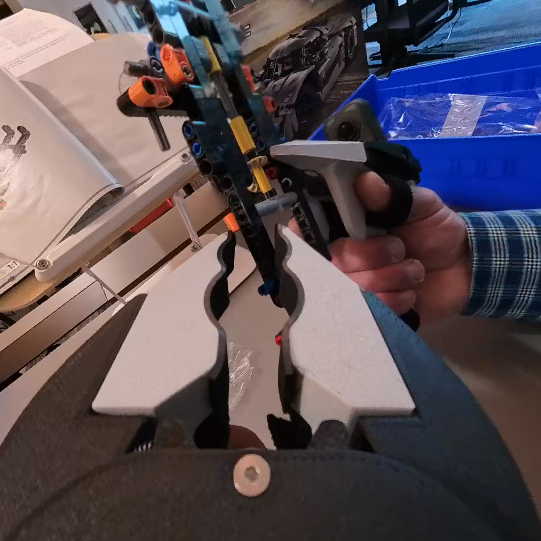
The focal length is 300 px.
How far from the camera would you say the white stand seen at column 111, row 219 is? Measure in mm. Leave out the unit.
313
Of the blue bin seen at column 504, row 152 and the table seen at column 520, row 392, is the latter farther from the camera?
no
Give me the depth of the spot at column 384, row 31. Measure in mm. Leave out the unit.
2051
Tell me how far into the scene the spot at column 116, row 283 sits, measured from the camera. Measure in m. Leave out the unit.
0.556
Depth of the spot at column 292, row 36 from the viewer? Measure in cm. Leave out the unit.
53.0
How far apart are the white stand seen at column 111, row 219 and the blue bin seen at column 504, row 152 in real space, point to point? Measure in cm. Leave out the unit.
40.1
